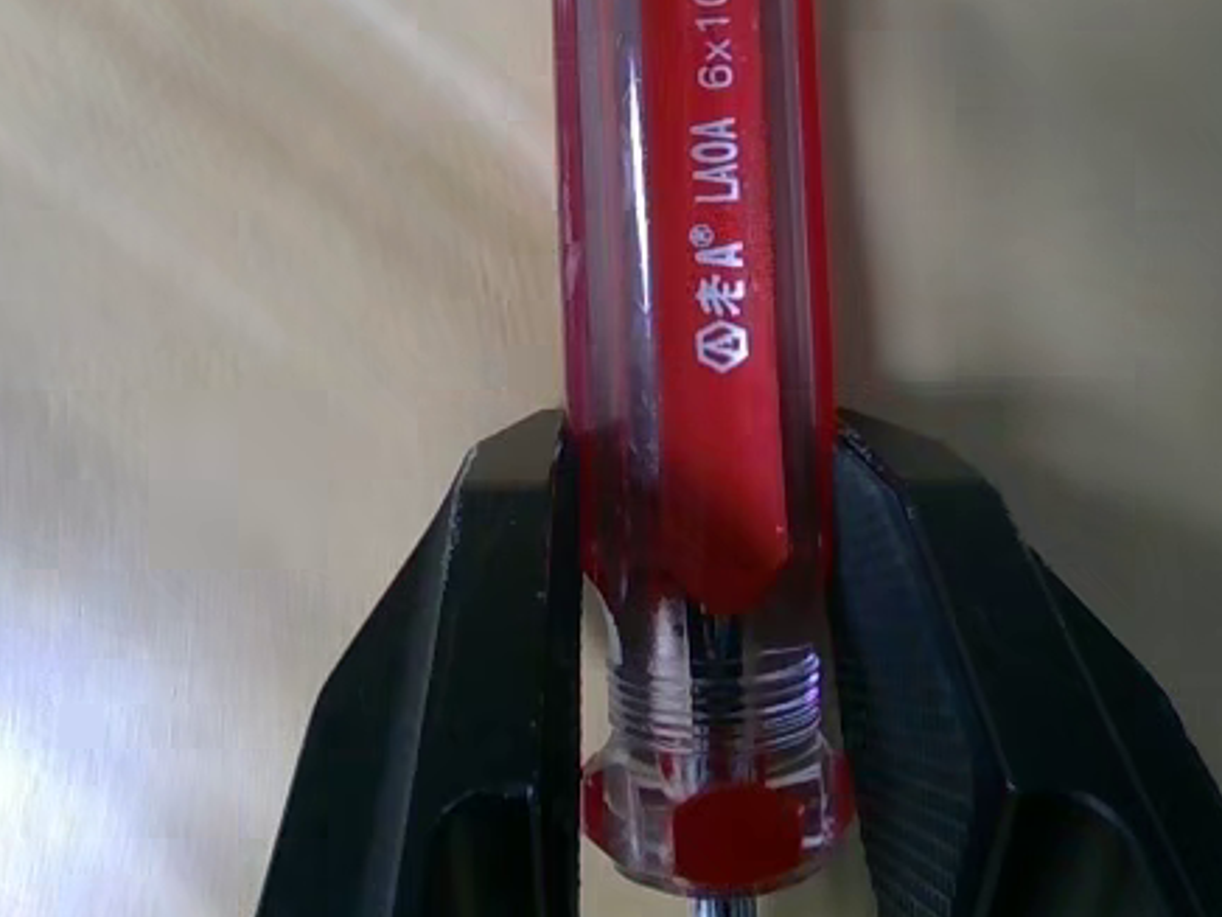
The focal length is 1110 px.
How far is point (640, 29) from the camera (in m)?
0.092
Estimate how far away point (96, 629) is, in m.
0.107
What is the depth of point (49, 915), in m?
0.103
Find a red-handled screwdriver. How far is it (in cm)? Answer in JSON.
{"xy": [688, 290], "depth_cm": 8.8}
